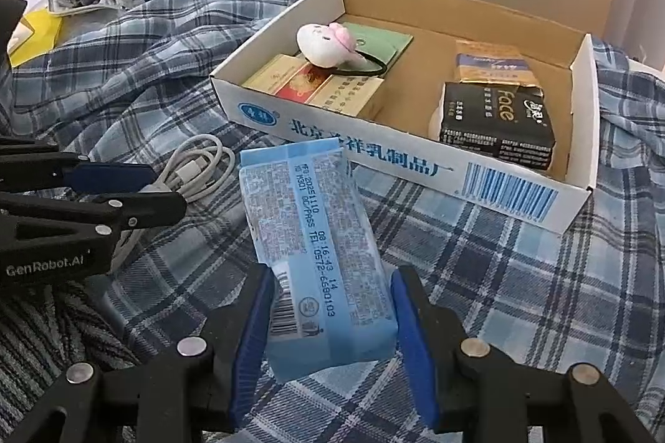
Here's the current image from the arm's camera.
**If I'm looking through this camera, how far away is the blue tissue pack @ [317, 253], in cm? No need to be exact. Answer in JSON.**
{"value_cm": 12}

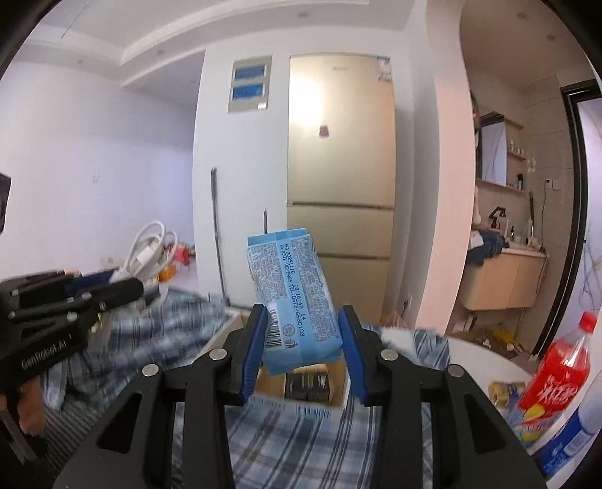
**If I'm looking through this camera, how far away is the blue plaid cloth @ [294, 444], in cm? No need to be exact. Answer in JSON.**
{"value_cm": 22}

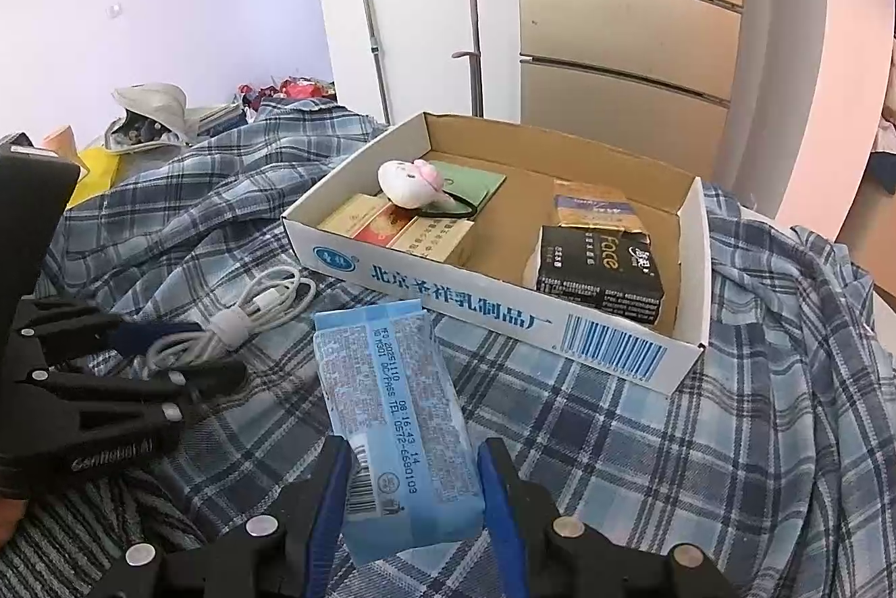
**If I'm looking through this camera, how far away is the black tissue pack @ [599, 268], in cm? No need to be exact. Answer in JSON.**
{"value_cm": 18}

